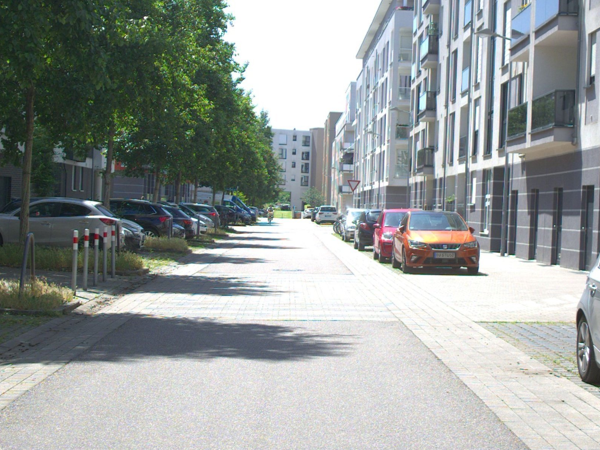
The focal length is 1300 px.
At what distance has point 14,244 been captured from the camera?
2759cm

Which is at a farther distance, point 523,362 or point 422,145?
point 422,145

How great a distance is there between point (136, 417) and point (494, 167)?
4094 centimetres

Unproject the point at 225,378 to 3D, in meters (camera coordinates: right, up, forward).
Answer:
(-0.65, -1.32, 11.24)

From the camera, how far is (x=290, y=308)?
758 inches

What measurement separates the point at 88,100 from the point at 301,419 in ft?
56.1

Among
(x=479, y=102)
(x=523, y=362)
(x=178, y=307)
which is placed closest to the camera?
(x=523, y=362)

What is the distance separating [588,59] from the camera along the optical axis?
3639 centimetres

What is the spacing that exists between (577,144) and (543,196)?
478 centimetres

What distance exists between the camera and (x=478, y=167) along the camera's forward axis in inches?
2080

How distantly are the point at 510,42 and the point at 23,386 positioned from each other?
37599mm

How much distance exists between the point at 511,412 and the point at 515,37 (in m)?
37.3

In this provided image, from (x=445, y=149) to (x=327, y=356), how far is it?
52.9 meters

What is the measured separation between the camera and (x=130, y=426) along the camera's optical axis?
8.89 metres

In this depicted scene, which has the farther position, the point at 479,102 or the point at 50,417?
the point at 479,102

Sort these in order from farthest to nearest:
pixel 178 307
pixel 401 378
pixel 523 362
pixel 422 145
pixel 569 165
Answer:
pixel 422 145
pixel 569 165
pixel 178 307
pixel 523 362
pixel 401 378

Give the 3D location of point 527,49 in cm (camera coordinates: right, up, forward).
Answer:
(690, 530, 3944)

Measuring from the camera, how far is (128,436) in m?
8.45

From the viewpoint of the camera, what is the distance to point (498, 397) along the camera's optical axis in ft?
33.9

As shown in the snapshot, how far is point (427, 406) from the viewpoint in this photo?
988cm

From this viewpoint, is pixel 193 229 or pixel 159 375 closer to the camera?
pixel 159 375

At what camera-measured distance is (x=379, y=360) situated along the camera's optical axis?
42.1 feet

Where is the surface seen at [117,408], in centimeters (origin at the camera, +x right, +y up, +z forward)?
(-135, -134, 957)
